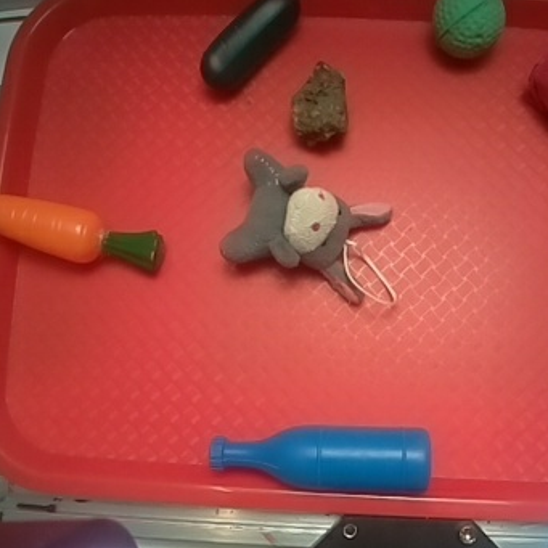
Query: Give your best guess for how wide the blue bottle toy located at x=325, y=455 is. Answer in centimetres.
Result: 3.1 cm
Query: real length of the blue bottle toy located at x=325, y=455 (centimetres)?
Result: 11.1 cm
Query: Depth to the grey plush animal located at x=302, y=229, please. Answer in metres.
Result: 0.259 m
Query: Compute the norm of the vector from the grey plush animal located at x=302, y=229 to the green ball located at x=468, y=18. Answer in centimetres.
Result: 14.9 cm
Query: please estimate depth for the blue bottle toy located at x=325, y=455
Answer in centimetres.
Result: 25.8 cm
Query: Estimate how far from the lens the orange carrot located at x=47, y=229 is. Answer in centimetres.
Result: 27.8 cm
